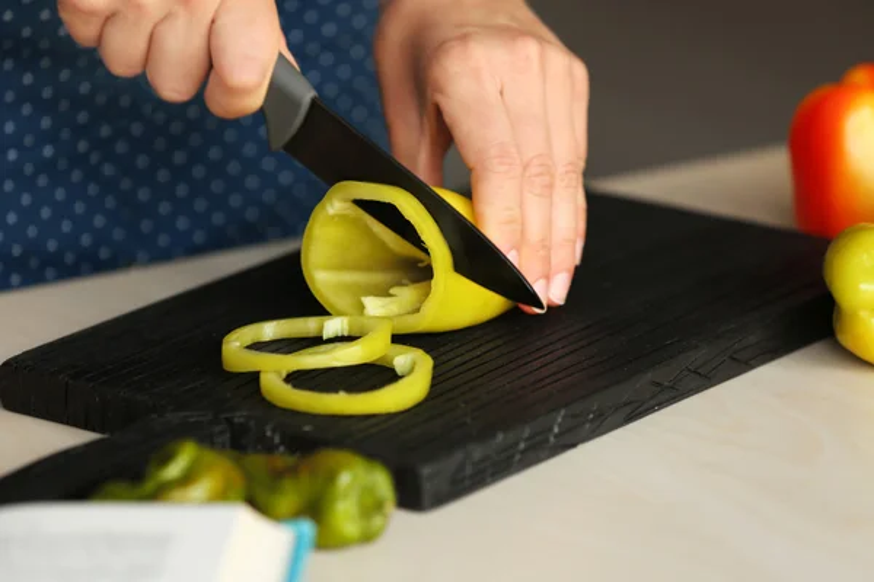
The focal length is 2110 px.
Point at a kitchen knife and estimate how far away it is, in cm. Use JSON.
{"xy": [375, 165], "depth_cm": 76.5}
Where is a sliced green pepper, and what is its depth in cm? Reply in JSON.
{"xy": [359, 402], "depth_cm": 68.4}
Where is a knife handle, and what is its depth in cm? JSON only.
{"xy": [286, 102], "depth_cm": 76.5}
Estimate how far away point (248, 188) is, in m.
0.936
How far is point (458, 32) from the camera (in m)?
0.835
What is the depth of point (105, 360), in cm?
74.3
